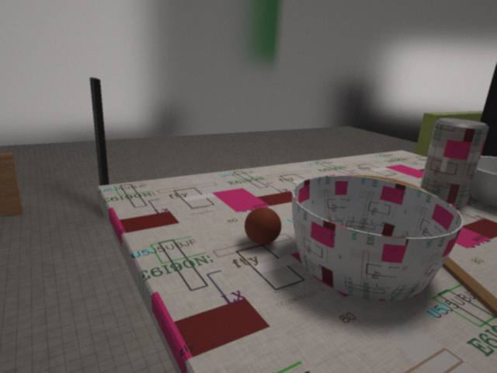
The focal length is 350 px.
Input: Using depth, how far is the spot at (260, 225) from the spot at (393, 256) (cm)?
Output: 13
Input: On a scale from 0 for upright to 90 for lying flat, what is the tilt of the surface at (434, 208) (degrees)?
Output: 6
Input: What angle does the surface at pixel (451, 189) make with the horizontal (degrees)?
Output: 90
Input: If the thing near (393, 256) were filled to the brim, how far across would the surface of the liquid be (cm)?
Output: 15
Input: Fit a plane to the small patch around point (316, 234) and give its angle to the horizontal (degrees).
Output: 83
